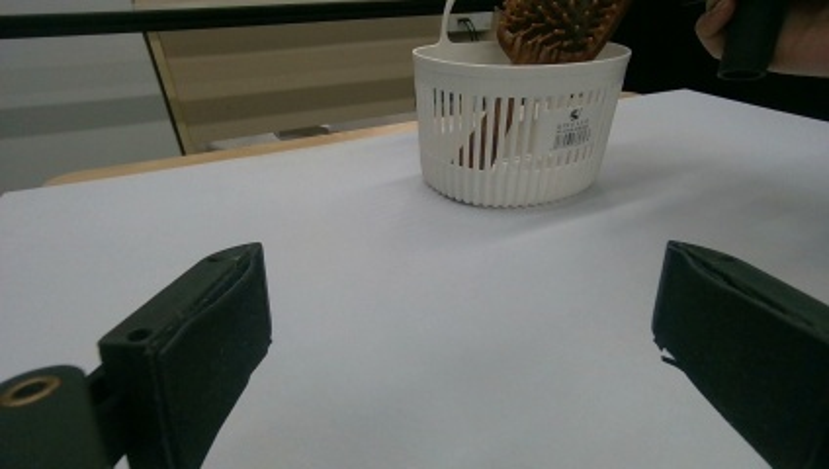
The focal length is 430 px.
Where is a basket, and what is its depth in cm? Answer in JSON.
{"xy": [513, 120], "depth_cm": 27.4}
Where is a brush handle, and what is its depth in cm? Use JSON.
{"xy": [755, 24], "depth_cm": 23.7}
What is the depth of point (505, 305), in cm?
22.4
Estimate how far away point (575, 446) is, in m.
0.156
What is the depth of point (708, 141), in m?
0.429
